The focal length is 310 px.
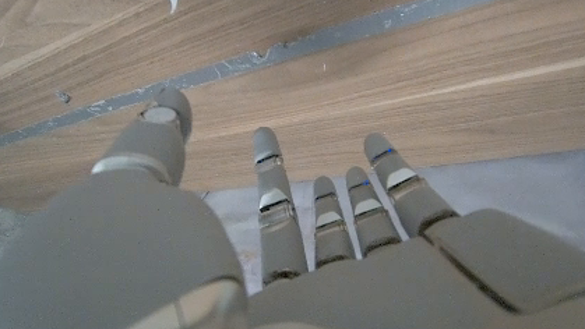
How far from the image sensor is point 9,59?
0.294 metres

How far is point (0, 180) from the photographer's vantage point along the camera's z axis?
1.965 feet

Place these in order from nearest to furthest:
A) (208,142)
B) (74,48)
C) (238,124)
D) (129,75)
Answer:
(74,48) → (129,75) → (238,124) → (208,142)

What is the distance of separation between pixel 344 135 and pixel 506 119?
172mm

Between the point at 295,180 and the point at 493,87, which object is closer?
the point at 493,87

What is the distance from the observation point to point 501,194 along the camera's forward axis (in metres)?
0.405

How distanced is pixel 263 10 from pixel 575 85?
288 mm

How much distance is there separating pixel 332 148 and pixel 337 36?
182mm

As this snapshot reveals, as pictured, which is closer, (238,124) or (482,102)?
(482,102)

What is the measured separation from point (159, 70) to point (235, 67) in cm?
7.4

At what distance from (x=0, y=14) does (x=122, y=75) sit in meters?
0.092

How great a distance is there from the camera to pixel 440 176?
44.1 centimetres

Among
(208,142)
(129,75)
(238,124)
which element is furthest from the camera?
(208,142)

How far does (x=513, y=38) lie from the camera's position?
249mm

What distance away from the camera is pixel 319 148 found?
0.421 metres

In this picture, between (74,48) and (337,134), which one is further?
(337,134)

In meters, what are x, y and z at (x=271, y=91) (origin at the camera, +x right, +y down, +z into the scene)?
(-0.022, -0.067, 0.319)

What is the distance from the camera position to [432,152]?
0.416 m

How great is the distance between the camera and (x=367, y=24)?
24.2 cm

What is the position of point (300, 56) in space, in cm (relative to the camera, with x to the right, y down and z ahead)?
(0.7, -8.5, 27.5)

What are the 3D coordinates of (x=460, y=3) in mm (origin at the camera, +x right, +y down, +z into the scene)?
(116, -102, 225)

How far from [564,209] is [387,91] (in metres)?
0.264

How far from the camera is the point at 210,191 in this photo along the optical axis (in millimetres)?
593
